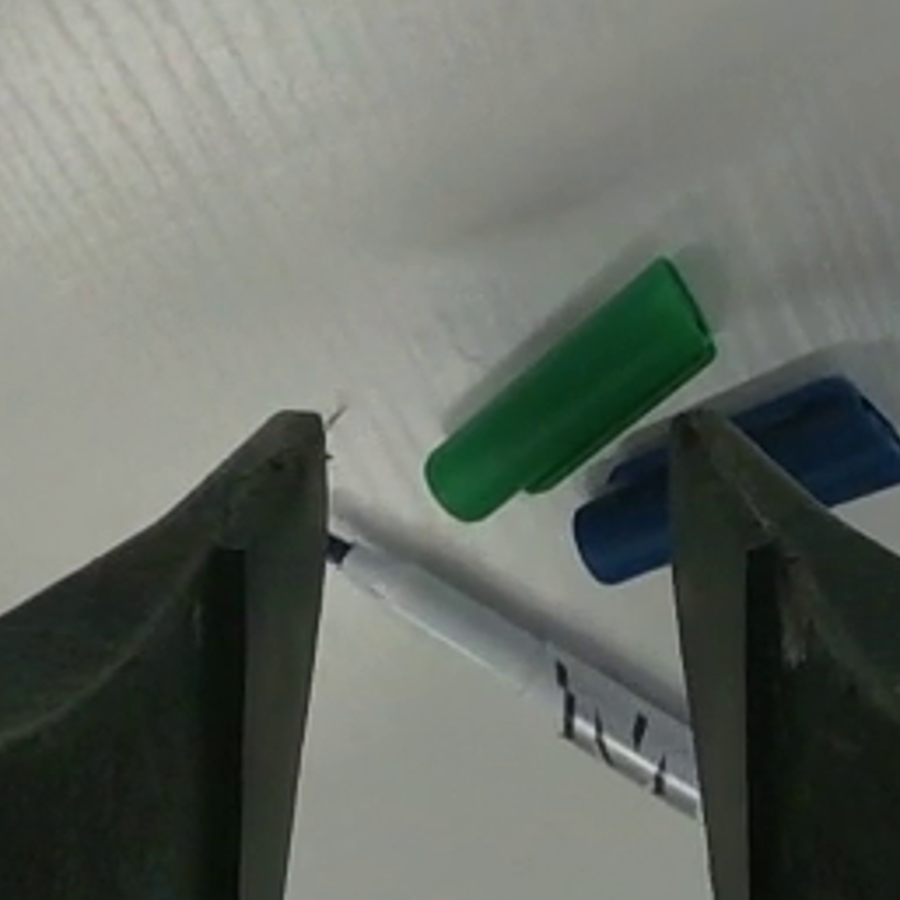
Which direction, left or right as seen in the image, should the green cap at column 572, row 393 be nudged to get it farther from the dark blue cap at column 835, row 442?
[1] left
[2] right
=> 1
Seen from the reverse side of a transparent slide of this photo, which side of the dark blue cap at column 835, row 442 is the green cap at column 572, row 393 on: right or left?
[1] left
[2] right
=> 2
